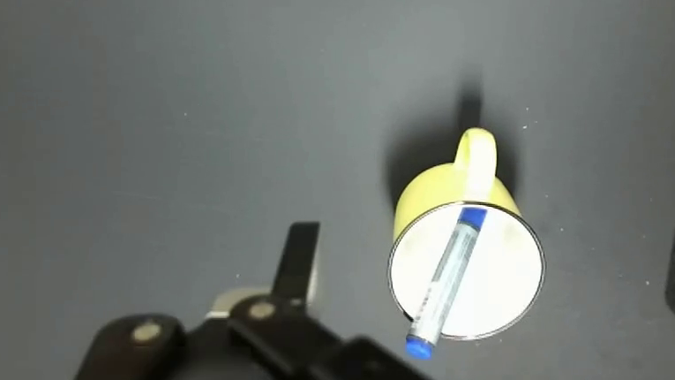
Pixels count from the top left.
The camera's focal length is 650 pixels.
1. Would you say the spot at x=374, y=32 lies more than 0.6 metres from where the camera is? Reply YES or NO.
NO
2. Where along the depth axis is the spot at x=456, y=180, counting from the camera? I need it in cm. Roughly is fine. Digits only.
41
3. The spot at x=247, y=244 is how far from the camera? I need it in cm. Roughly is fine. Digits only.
50
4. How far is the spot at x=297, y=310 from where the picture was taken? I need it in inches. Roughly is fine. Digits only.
5
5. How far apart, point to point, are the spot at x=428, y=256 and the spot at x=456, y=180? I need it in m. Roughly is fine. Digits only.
0.05
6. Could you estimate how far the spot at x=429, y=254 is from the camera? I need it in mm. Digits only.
399
